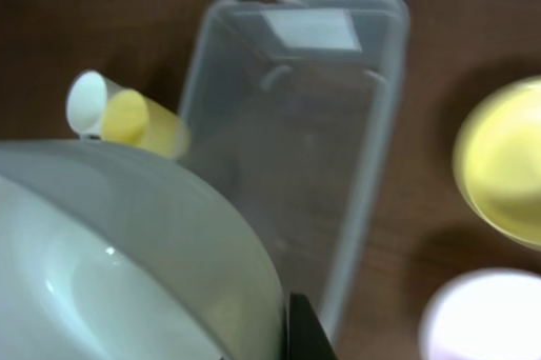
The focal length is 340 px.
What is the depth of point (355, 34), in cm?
30.4
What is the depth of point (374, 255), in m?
0.33
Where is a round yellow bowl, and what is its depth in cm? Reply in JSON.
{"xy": [534, 143], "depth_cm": 27.8}
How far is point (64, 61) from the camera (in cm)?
60.2
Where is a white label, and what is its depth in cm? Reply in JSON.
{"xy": [307, 27], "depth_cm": 31.7}
